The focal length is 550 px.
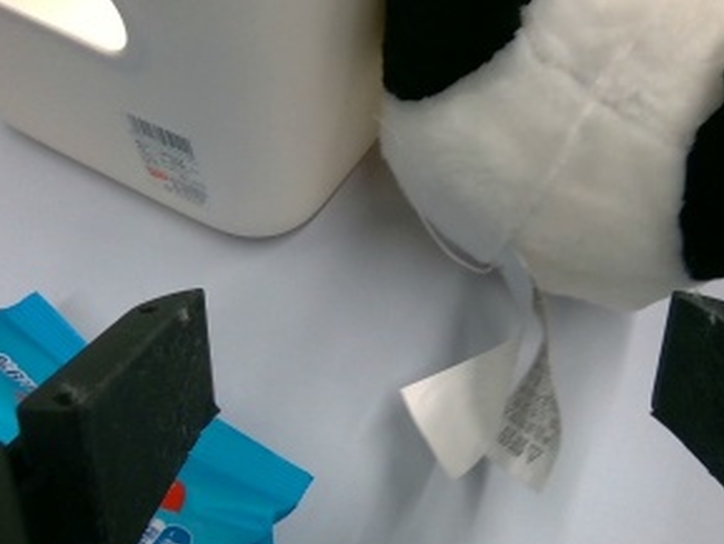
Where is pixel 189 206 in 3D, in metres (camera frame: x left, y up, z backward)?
(0.069, 0.026, -0.221)

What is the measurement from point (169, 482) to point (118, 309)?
0.484 ft

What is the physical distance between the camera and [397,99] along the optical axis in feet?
0.556

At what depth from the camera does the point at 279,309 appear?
0.722 feet

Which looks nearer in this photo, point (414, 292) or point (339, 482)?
point (339, 482)

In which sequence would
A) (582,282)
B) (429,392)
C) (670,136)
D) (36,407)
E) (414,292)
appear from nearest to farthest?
1. (36,407)
2. (670,136)
3. (582,282)
4. (429,392)
5. (414,292)

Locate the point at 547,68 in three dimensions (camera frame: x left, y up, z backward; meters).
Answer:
(-0.049, 0.054, -0.142)

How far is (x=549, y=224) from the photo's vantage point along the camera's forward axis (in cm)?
16.1

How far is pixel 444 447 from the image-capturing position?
0.622 ft

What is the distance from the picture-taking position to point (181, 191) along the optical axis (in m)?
0.212

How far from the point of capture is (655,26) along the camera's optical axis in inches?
5.11

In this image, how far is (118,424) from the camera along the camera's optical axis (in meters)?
0.070

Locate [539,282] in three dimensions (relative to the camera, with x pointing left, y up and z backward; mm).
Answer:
(-60, -3, -179)

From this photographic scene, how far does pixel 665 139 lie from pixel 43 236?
230 millimetres

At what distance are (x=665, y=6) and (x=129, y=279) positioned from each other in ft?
0.664

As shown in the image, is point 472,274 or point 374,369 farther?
point 472,274

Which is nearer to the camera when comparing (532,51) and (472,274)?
(532,51)

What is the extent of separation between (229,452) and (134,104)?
113mm

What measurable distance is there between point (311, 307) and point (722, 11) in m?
0.162

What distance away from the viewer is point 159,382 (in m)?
0.080

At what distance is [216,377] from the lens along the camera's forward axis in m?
0.203

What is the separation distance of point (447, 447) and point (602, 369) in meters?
0.076

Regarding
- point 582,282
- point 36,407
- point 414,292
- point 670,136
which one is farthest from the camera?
point 414,292
